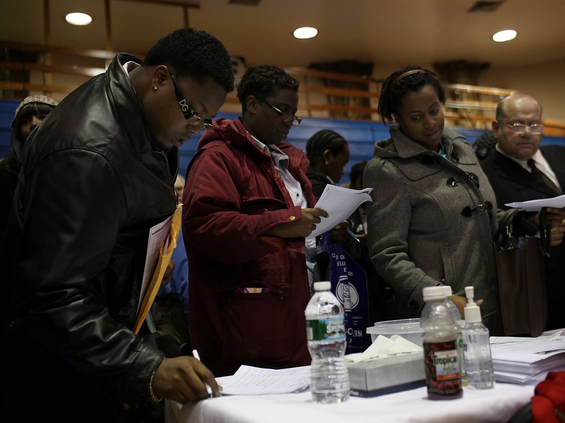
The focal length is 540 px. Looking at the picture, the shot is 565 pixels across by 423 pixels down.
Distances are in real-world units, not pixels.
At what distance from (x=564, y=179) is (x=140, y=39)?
7484 mm

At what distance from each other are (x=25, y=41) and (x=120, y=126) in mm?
8189

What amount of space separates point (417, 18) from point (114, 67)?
314 inches

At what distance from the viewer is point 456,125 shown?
9045 mm

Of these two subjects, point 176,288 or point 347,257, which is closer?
point 347,257

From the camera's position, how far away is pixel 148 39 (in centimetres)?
852

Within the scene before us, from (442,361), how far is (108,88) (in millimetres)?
870

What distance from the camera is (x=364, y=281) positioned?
213 cm

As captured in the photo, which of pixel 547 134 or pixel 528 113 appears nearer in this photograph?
pixel 528 113

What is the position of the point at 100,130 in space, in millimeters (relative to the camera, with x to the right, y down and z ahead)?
(-366, -162, 1079)

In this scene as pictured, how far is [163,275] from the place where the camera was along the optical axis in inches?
49.3

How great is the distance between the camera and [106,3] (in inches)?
283

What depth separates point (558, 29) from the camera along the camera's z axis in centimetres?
909

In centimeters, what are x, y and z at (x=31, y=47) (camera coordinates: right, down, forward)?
(-315, -206, 676)

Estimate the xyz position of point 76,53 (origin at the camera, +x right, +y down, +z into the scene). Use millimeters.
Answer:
(-2622, -2009, 6835)

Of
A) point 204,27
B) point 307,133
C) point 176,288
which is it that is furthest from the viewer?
point 204,27

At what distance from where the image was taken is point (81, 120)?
3.53ft

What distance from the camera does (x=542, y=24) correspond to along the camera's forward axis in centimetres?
884

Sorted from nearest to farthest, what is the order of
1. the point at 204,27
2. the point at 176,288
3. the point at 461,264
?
the point at 461,264 → the point at 176,288 → the point at 204,27

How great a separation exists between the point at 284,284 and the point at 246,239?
0.24m

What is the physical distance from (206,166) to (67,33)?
7.51 m

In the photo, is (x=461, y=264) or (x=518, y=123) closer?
(x=461, y=264)

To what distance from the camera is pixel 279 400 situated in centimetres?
100
